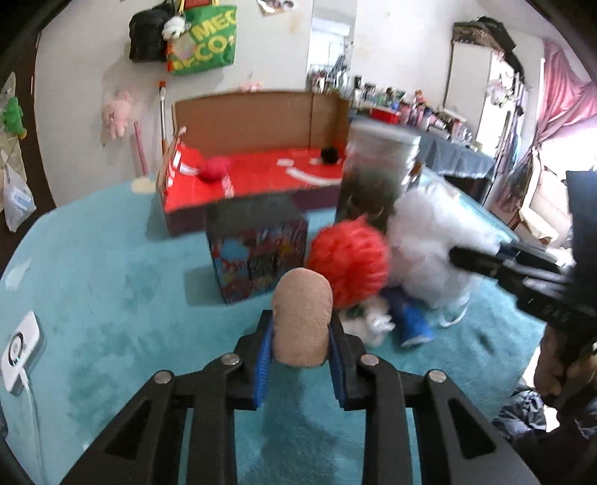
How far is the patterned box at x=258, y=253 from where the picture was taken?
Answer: About 15.1cm
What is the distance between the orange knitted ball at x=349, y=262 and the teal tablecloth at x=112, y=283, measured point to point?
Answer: About 22.1cm
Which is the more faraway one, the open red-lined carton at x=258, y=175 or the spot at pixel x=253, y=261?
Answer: The open red-lined carton at x=258, y=175
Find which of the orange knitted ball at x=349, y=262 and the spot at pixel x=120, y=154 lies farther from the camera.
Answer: The spot at pixel x=120, y=154
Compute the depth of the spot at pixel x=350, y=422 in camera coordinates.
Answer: About 11.3cm
